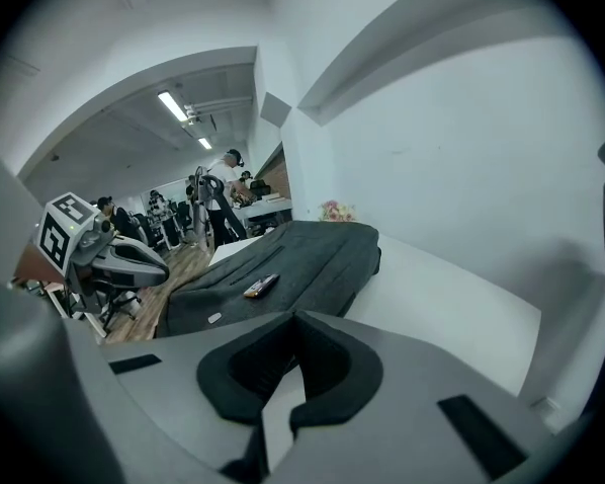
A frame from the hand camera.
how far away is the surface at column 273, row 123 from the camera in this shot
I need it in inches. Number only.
42.7

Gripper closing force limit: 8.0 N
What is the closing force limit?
8.0 N

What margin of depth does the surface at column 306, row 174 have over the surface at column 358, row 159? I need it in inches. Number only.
10.4

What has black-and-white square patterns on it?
A white and grey gripper-like device

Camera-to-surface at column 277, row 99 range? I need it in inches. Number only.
30.1

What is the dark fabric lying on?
The dark fabric is lying on a white table.

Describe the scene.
A wide-angle view past a grey gripper shows a white table against a pale wall, partly covered by a dark cloth or garment. Beyond an arched opening, several people are in a room with a wood-look floor and ceiling lights. Another device with black-and-white square markers is at the left.

